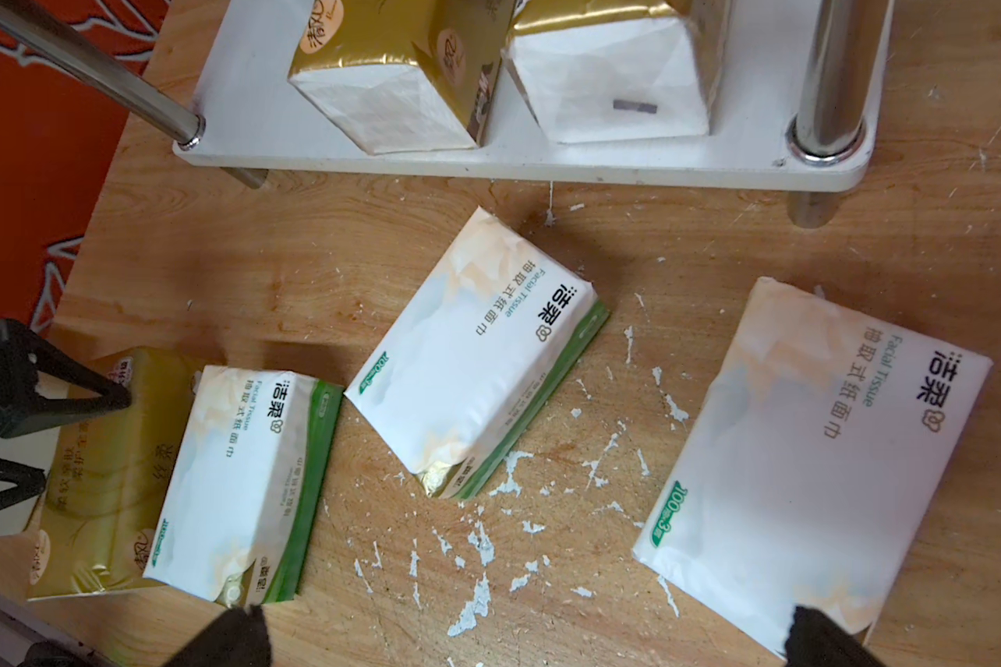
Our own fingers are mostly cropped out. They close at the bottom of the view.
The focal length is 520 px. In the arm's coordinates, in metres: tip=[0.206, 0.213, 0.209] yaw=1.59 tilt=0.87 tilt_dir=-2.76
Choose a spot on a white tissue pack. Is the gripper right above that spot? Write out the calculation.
White tissue pack: pixel (785, 518)
Where the gripper would land: (667, 584)
Offset right in the image ≈ 0.048 m
Offset up in the image ≈ 0.025 m
Image right, in the arm's axes = (cos(yaw), sin(yaw)) = (cos(1.59), sin(1.59)) = (-0.019, 1.000)
Image up, in the arm's axes = (-sin(yaw), cos(yaw)) = (-1.000, -0.019)
Move = offset right × image right + offset up × image up = 0.048 × (-0.019, 1.000) + 0.025 × (-1.000, -0.019) = (-0.026, 0.048) m
Goal = tip + move = (0.206, 0.213) + (-0.026, 0.048) = (0.180, 0.261) m
Length of the move = √((-0.026)² + 0.048²) = 0.055 m
Lined up (within 0.02 m)? 0.055 ≥ 0.02, so no
